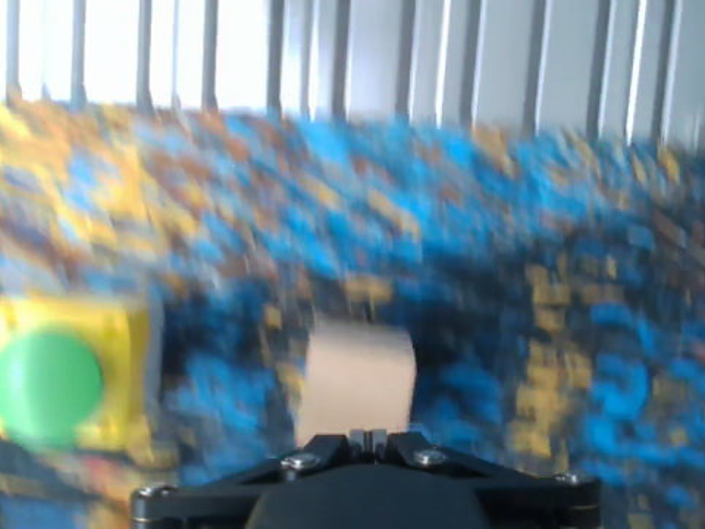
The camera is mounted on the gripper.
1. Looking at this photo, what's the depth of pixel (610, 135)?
40.8 centimetres
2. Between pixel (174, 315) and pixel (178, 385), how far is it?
4.6 centimetres
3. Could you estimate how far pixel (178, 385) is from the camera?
43.2 centimetres
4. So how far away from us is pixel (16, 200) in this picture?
42.1 centimetres
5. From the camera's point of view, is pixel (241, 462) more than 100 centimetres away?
no
